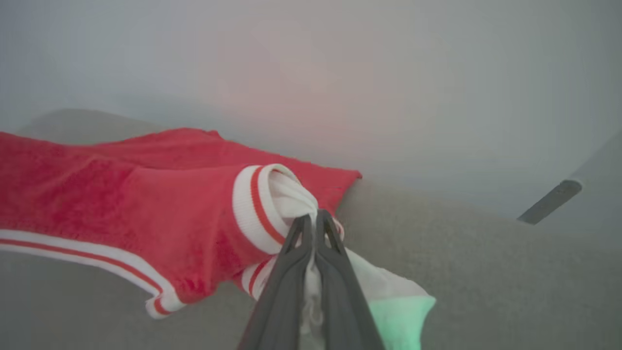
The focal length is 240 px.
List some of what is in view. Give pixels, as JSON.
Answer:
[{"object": "striped cuff", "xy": [253, 203]}]

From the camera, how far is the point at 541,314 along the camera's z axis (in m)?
0.197

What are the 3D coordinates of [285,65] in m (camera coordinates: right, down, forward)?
(-0.037, -0.183, 0.343)

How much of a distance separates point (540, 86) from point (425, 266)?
8.99 inches

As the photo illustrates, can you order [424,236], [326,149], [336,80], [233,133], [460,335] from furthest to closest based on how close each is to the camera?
[233,133]
[326,149]
[336,80]
[424,236]
[460,335]

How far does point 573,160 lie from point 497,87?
144 millimetres

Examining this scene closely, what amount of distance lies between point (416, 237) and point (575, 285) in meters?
0.147

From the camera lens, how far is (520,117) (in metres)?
0.275

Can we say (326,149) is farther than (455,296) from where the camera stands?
Yes

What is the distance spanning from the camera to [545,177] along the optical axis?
314mm

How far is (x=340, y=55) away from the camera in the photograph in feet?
0.996

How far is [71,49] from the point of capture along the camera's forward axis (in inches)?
18.83

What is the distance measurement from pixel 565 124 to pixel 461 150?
0.110m

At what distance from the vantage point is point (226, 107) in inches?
17.87

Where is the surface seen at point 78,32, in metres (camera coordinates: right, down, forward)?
(-0.461, -0.315, 0.443)

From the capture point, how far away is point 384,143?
37.7 centimetres

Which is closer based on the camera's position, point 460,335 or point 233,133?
point 460,335

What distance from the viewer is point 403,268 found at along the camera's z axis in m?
0.238
